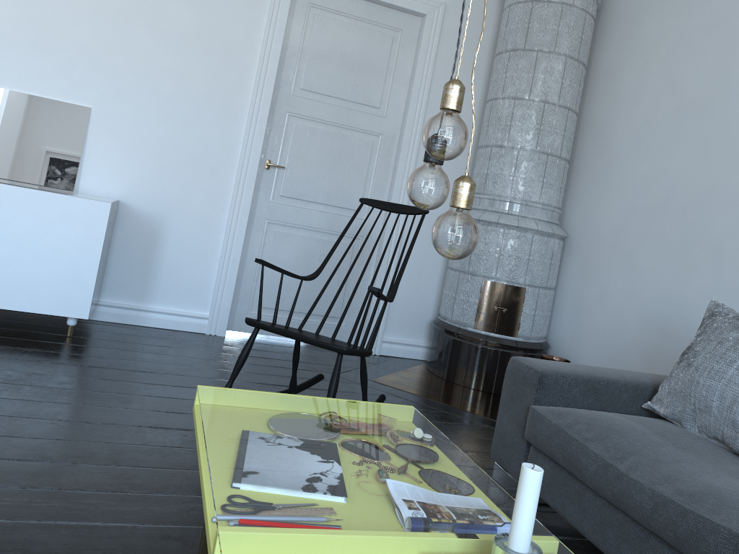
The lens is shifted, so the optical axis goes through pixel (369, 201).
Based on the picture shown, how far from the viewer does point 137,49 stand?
12.6 feet

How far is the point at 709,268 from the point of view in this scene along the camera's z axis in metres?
3.06

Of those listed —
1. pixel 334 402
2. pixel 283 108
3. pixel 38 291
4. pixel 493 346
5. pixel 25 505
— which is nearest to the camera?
pixel 25 505

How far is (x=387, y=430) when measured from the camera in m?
9.48

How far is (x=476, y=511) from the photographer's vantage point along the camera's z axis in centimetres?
961

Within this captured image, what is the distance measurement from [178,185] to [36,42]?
113 cm

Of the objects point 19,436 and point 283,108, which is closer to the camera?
point 19,436

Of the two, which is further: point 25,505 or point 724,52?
point 724,52

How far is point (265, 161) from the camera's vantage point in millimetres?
4137

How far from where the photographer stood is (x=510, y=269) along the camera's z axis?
3882 mm

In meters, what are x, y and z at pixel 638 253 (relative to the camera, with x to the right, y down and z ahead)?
(1.49, 0.29, 3.53)

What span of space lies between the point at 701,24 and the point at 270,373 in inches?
117

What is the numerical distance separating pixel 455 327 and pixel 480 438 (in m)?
1.11

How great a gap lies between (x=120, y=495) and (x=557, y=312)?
9.91 ft

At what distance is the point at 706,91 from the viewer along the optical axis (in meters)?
3.29

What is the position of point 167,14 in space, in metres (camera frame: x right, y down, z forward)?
(-1.23, -1.14, 3.88)

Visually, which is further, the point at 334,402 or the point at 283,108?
the point at 334,402

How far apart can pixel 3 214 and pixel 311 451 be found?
23.2ft

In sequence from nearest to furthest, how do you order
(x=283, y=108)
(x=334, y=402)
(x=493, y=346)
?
1. (x=493, y=346)
2. (x=283, y=108)
3. (x=334, y=402)

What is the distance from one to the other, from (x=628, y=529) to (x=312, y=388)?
1.78m

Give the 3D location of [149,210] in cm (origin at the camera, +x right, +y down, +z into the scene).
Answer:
(-135, 5, 388)

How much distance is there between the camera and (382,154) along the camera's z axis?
4.38 meters

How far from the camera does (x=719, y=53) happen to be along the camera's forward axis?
3.25 meters
